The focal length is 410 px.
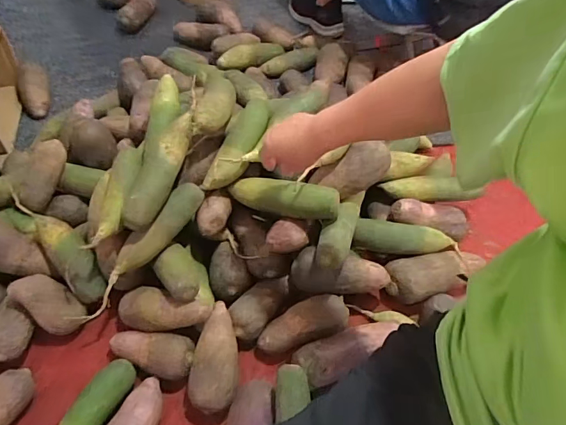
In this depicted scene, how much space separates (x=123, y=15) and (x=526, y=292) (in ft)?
4.295

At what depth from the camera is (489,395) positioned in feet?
1.015

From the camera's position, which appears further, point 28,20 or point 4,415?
point 28,20

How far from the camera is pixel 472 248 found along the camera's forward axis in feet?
2.893

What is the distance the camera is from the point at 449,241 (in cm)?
78.3

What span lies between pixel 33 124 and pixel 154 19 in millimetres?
532

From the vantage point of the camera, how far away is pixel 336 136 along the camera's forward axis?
18.31 inches

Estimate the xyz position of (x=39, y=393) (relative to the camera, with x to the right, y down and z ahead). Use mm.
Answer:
(-381, 283, 634)

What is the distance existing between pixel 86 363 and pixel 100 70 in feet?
2.724

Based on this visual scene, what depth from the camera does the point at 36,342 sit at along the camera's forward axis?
67.9 cm

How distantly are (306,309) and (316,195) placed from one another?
0.191 m

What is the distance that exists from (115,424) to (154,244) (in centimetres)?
26.1

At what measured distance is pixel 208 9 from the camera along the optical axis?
49.53 inches

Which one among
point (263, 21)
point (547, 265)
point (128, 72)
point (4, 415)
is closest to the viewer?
point (547, 265)

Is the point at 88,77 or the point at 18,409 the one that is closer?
the point at 18,409

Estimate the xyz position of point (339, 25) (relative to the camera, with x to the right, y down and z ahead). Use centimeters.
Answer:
(17.6, -58.0, 130.0)

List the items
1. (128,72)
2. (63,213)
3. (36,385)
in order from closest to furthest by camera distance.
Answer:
(36,385) → (63,213) → (128,72)

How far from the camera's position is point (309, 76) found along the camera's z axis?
1185mm

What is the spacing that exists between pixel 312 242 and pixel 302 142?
266 mm

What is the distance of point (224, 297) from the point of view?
709mm

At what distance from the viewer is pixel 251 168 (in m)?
0.726

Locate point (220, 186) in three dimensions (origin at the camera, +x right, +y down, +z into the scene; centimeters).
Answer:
(-10.7, -4.4, 70.2)

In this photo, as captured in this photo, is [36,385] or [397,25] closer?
[36,385]
